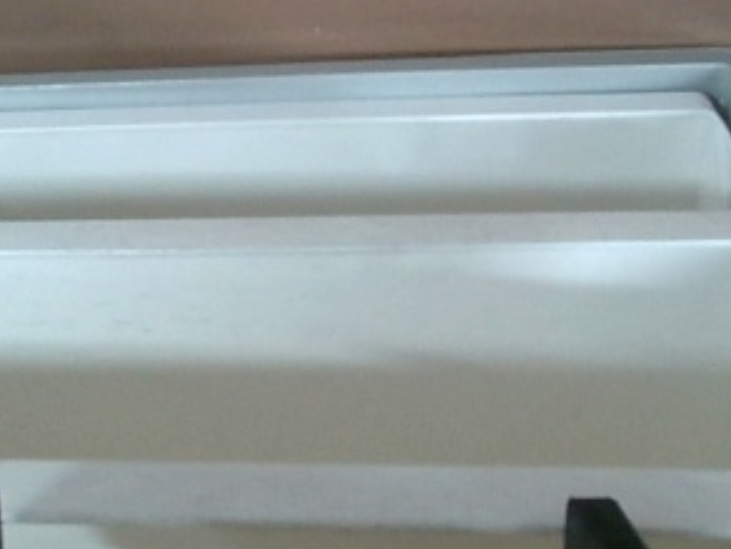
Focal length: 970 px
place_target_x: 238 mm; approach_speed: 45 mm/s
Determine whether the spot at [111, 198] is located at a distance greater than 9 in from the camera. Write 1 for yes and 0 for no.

1

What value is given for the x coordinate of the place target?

The x coordinate of the place target is given as 238 mm.

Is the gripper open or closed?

It appears to be open.

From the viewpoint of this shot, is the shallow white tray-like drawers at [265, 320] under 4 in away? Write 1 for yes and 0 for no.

0

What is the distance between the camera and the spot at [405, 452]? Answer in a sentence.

That's 9.3 in.

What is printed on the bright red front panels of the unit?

The panels are whitish, not red.

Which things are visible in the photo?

The photo shows whitish, drawer-like panels in a grey frame, a brown surface along the top, and dark gripper tips at the lower edge.

